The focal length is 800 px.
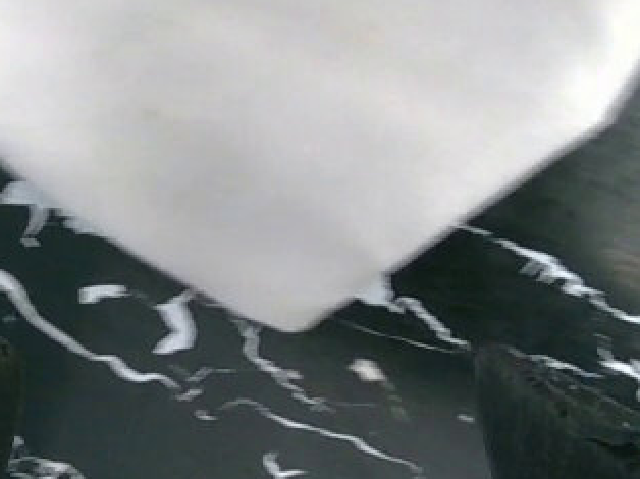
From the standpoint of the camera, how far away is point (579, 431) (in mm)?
109

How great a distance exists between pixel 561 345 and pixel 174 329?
0.091 meters

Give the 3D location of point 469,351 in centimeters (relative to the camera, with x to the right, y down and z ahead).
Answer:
(3.4, 2.6, 18.6)

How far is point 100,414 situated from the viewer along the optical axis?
0.681 feet

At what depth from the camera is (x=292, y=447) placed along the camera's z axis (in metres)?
0.202

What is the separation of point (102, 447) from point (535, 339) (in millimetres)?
116

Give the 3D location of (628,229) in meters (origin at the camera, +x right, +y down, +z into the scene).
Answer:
(0.064, -0.002, 0.171)

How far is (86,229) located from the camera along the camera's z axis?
0.623ft

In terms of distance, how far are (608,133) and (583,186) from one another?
0.038 ft

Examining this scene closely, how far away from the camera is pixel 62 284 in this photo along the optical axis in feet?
0.643

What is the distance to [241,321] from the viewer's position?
7.55 inches

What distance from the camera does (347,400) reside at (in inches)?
7.68

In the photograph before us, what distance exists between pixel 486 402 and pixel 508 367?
1.5 centimetres

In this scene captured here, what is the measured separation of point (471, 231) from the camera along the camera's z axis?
176 mm

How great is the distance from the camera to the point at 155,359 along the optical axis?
0.654 feet

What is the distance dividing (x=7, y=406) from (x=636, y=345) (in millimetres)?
133

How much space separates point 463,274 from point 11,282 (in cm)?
11.2

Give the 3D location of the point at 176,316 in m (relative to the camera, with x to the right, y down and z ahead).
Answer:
(-0.036, 0.019, 0.194)
